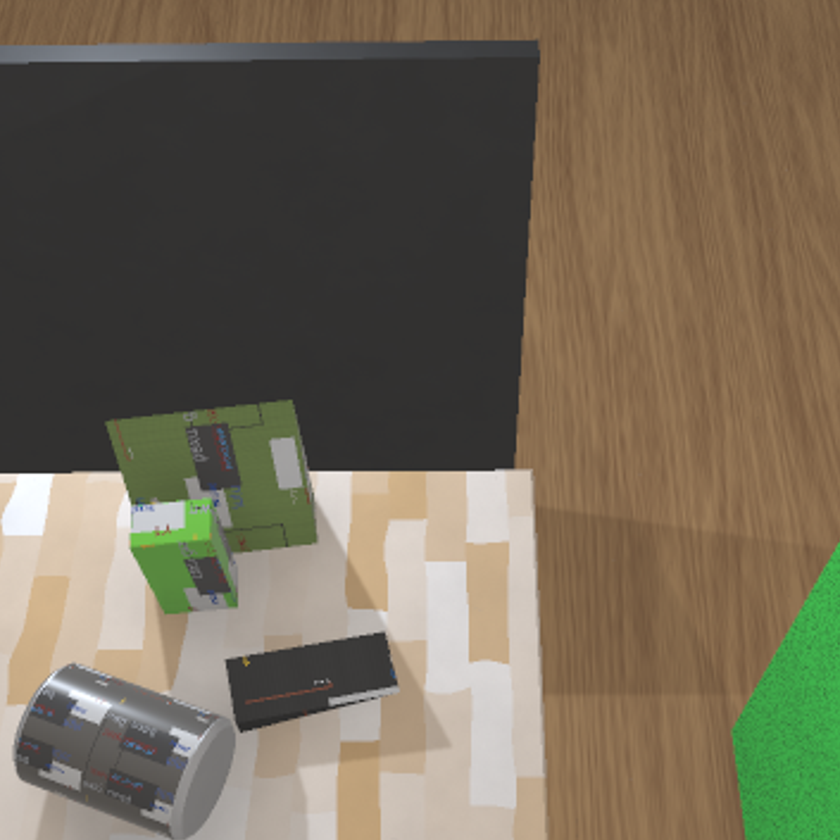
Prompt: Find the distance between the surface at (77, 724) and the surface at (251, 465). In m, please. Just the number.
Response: 0.19

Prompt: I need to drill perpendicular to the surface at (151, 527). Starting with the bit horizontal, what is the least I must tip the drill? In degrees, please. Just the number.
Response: 90

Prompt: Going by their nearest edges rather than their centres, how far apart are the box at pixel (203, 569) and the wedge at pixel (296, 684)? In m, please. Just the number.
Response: 0.04

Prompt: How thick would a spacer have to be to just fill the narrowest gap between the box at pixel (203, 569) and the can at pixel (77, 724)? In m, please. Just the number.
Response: 0.06

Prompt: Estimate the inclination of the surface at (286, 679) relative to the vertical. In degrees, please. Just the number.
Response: 80

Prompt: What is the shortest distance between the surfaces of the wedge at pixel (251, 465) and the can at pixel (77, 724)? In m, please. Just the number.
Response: 0.10

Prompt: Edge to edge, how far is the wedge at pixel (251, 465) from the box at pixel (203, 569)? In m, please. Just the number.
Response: 0.01

